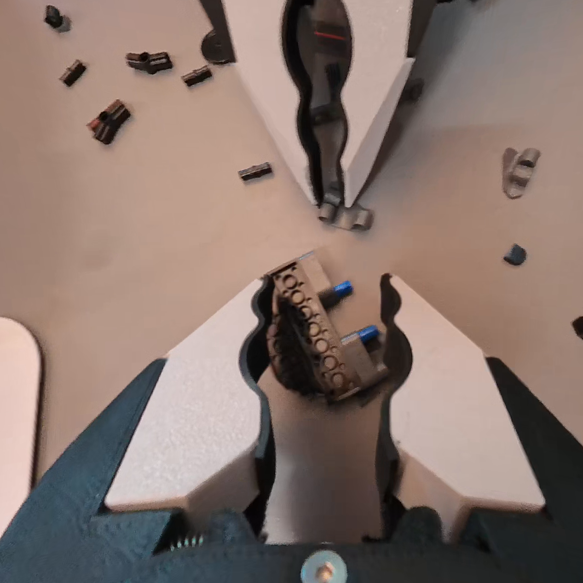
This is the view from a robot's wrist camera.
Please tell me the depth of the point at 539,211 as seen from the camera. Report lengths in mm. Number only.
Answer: 160
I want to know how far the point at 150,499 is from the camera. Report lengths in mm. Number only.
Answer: 62
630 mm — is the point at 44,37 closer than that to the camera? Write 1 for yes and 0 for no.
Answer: 1
